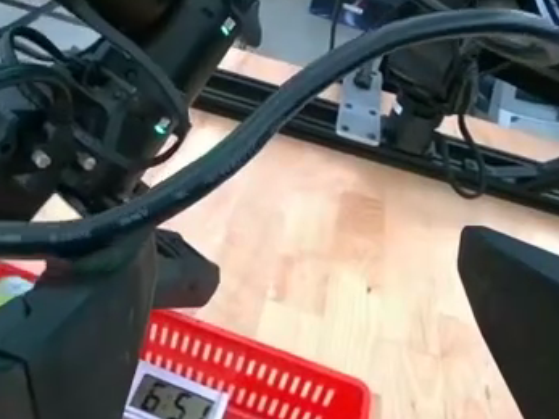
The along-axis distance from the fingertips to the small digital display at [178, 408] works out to 14.1 cm.
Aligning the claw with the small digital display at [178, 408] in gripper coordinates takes 5.8 cm left and 19.1 cm down.
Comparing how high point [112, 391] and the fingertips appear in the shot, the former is lower.
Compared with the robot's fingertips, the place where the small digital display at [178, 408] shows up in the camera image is lower.
